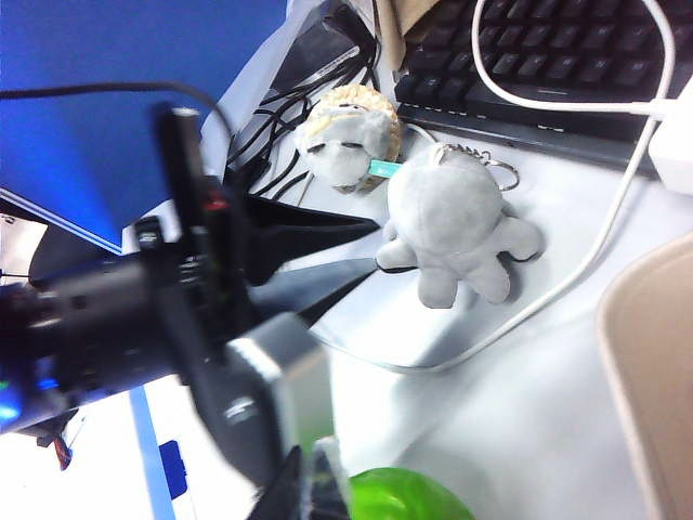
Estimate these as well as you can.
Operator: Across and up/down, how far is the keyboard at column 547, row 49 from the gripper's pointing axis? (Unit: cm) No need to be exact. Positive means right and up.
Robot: 11, 4
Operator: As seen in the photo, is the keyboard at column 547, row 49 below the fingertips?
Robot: no
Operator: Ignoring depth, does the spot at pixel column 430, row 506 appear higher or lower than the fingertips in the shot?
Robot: lower
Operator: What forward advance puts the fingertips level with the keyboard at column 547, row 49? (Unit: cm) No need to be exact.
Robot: 23
